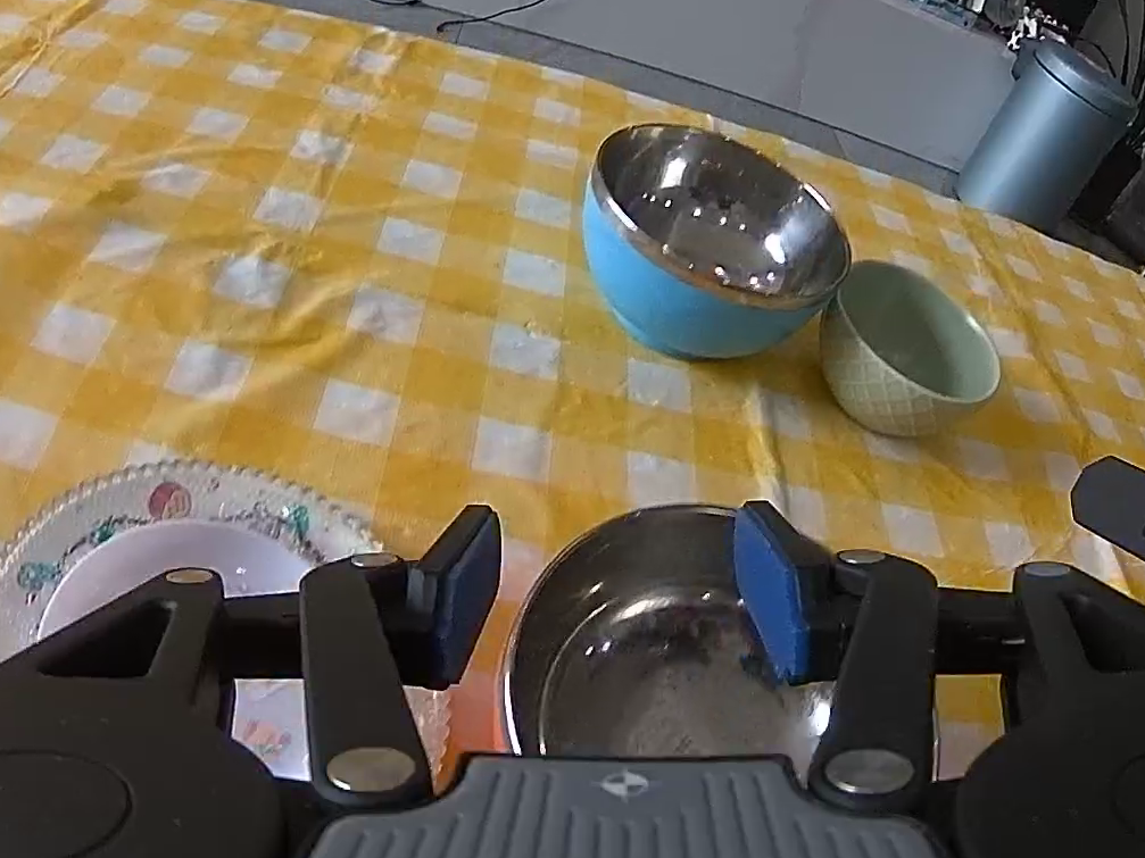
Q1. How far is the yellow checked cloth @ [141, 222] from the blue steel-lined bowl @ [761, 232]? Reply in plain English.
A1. Around 0.293 meters.

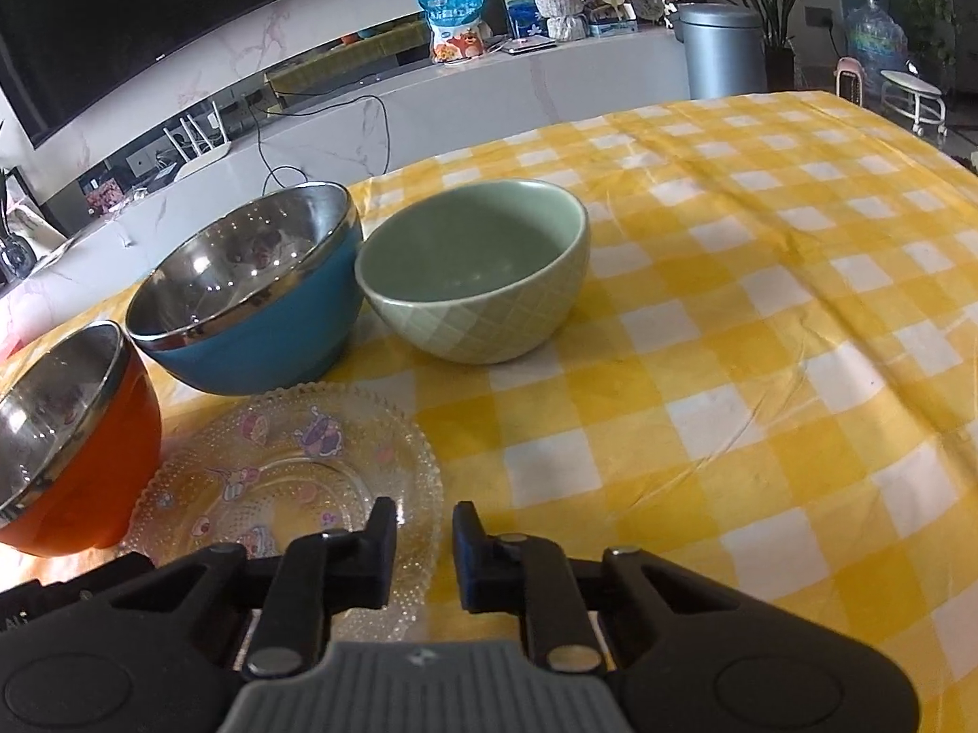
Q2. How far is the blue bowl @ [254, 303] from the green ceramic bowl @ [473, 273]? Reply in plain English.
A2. Around 0.105 meters.

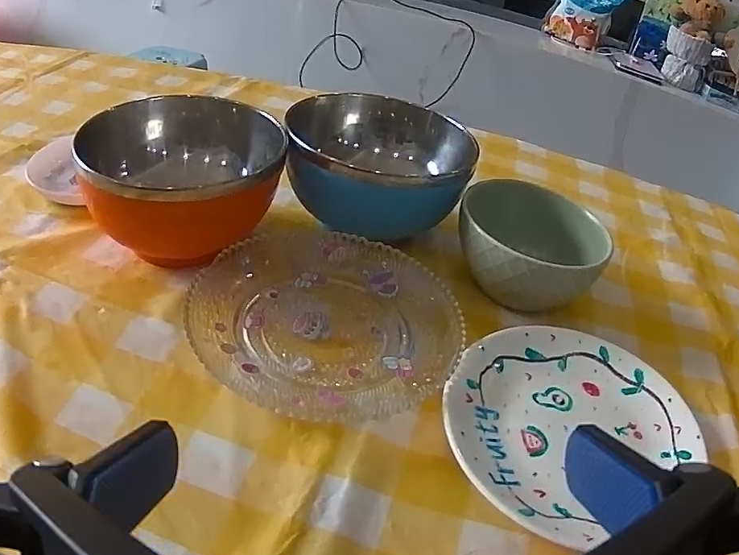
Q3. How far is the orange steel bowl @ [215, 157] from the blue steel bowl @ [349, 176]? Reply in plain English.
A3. Around 0.090 meters.

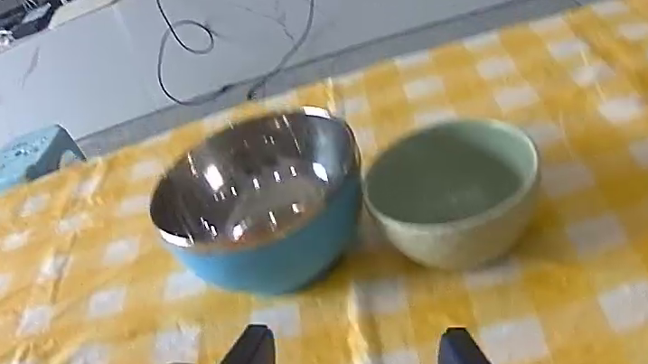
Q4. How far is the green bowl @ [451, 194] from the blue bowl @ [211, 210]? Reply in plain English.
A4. Around 0.143 meters.

